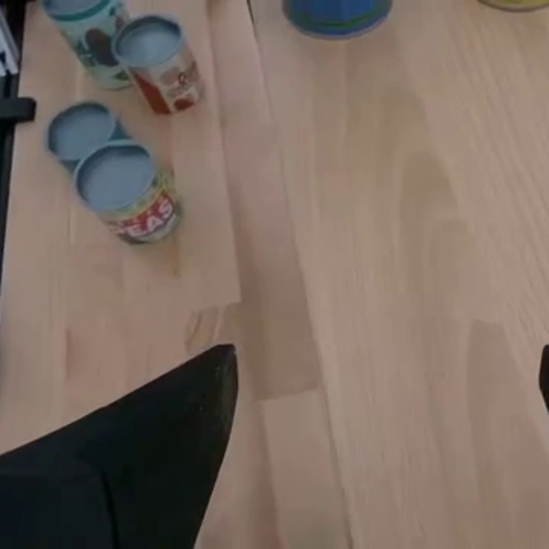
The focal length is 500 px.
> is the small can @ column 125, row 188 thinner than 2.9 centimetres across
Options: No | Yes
No
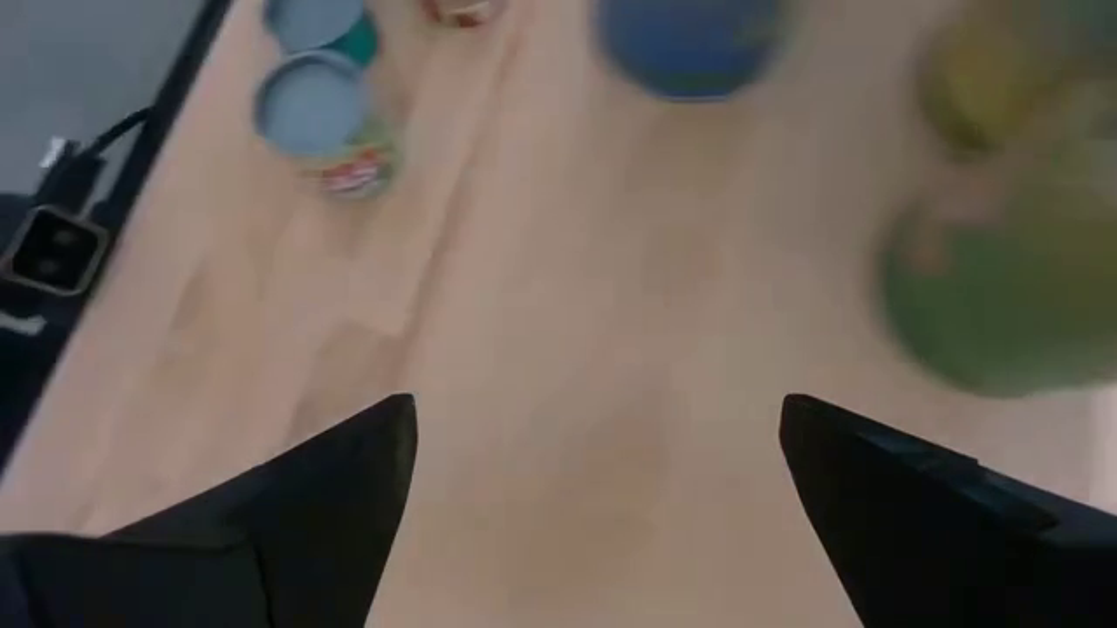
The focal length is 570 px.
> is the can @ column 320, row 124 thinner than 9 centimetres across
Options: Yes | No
Yes
